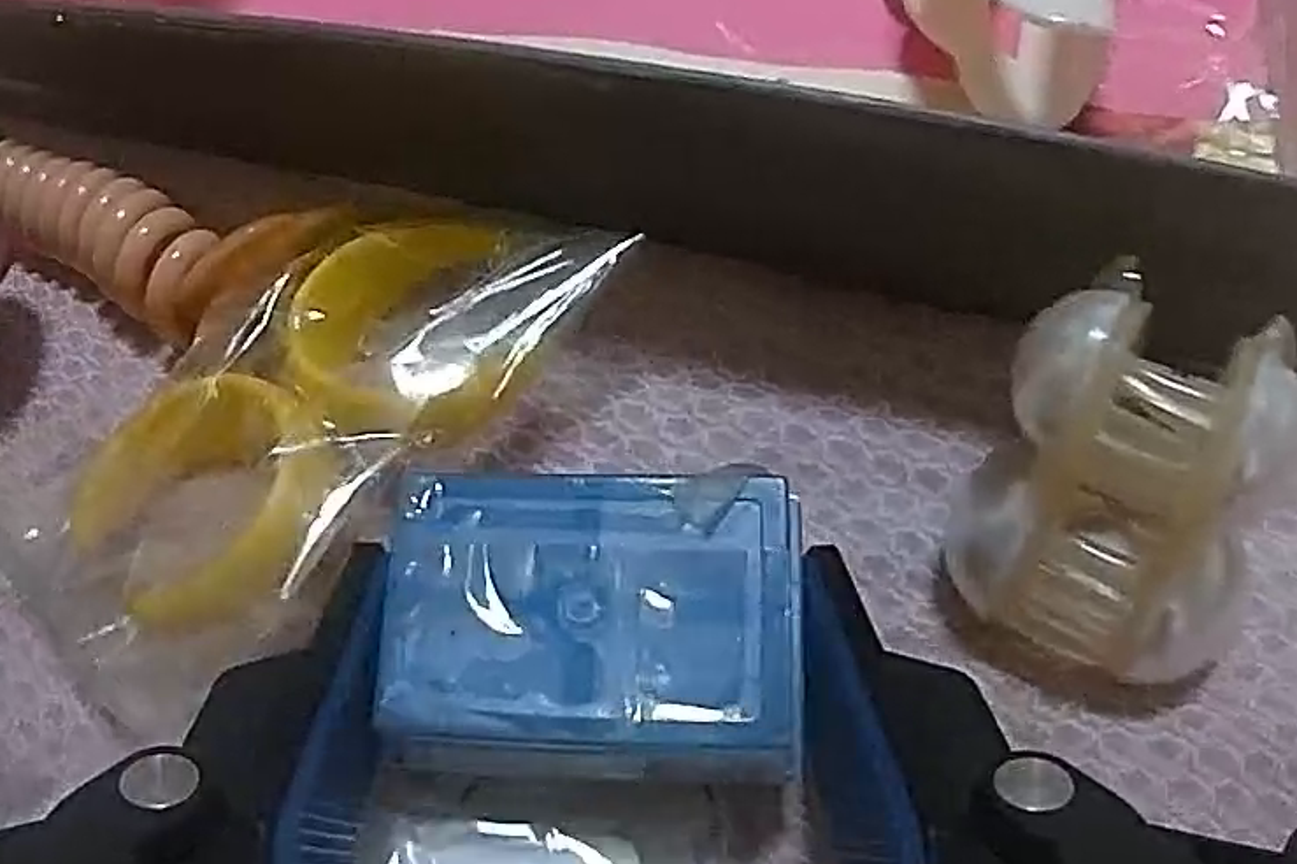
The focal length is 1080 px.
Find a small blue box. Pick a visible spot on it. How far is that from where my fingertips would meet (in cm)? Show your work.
Where the fingertips would meet: pixel (602, 606), depth ~ 12.9 cm
Small blue box: pixel (560, 626), depth ~ 10.3 cm
Ahead = object depth - fingertip depth = 10.3 - 12.9 = -2.6 cm
Right of the fingertips ~ -0.4 cm
Down from the fingertips ~ -0.6 cm
Total distance = sqrt(ahead**2 + right**2 + down**2) = sqrt((-2.6)**2 + (-0.4)**2 + (-0.6)**2) = 2.7 cm
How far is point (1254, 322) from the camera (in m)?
0.12
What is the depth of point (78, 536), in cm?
13.5
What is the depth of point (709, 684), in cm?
9.8
